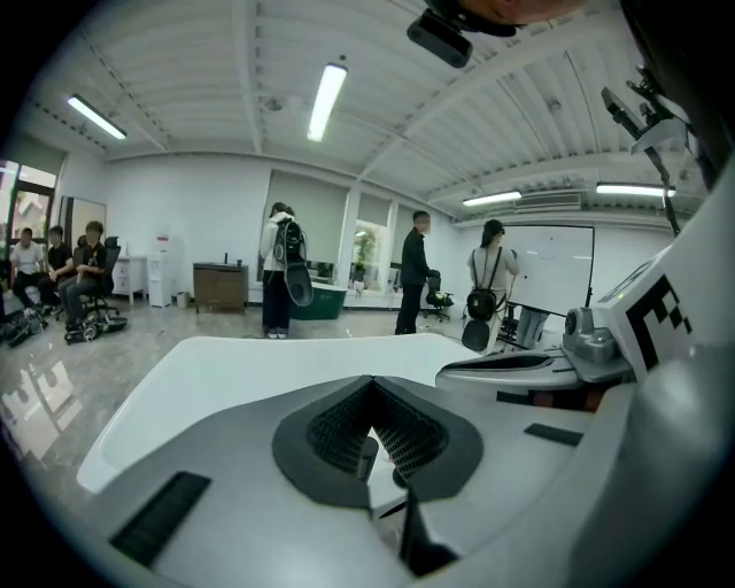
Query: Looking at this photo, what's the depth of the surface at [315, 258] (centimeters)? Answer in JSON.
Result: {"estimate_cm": 335}
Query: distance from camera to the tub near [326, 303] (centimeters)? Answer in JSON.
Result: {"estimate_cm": 277}
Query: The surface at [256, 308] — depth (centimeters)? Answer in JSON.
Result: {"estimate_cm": 272}
